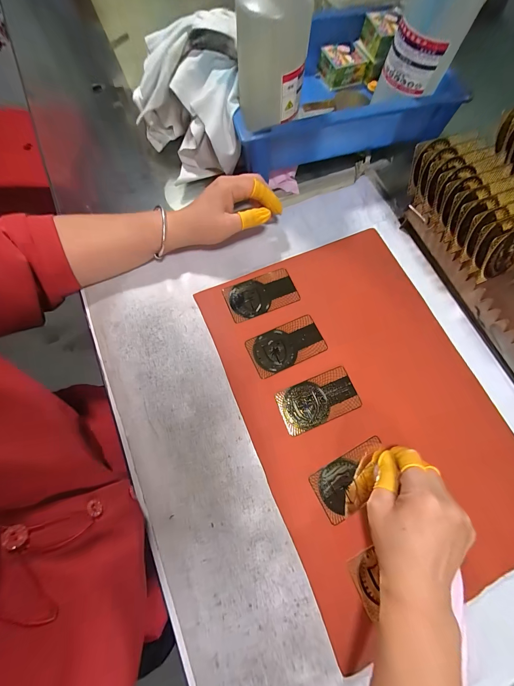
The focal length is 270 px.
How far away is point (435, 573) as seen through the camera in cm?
19.4

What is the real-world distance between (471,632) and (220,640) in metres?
0.23

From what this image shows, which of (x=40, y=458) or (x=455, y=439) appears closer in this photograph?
(x=40, y=458)

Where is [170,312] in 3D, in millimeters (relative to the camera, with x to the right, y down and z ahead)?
(-104, -36, 320)

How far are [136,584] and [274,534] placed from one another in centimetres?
12.3

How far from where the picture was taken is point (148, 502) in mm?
262

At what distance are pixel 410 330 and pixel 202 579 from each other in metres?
0.34

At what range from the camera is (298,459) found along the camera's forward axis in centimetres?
27.1

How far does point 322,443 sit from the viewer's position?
275mm

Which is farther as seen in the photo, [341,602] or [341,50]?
[341,50]

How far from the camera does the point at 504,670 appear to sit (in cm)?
23.5

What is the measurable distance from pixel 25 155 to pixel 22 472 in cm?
149.7

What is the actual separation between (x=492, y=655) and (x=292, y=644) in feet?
0.60

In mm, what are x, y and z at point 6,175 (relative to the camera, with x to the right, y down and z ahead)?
(-1121, -747, 1189)

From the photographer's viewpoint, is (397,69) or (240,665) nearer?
(240,665)

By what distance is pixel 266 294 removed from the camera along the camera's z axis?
0.32 metres

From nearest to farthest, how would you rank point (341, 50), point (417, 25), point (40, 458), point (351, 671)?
point (40, 458) < point (351, 671) < point (417, 25) < point (341, 50)

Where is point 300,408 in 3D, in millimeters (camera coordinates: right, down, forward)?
(47, 70, 286)

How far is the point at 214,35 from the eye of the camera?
304 millimetres

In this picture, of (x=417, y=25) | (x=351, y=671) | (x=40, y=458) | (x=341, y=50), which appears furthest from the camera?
(x=341, y=50)

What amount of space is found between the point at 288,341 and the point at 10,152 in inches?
60.78

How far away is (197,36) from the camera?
0.30 meters

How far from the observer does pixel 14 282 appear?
0.864ft
